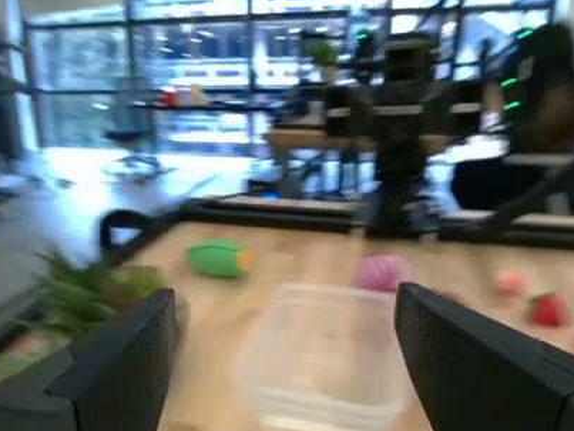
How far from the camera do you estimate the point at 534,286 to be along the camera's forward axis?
595 mm

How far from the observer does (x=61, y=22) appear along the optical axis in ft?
14.877

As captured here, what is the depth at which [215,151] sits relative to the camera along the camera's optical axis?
4.592m

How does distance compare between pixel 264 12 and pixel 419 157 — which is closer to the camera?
pixel 419 157

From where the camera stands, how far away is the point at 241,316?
0.503m

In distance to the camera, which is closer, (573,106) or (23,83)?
(573,106)

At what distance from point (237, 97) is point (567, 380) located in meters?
4.528

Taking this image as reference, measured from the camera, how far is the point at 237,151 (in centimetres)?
455.1

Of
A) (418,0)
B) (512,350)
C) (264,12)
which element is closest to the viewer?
(512,350)

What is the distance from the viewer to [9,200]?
3893 millimetres

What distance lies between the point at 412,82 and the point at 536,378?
0.560m

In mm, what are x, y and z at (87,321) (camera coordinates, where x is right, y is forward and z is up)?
(-147, 325, -78)

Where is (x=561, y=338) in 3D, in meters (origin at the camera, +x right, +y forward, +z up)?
(0.269, 0.478, -0.122)

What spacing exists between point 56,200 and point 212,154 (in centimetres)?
154.8

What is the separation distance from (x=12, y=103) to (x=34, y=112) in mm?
358

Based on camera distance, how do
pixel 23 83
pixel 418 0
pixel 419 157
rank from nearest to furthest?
pixel 419 157 < pixel 418 0 < pixel 23 83

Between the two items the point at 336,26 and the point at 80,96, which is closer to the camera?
the point at 336,26

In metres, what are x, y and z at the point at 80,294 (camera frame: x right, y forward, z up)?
(-0.153, 0.327, -0.059)

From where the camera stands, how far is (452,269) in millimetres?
642

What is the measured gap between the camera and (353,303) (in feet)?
1.471

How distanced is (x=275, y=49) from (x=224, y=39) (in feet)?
1.646

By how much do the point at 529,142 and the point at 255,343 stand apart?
214.2 cm

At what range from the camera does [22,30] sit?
14.968 feet
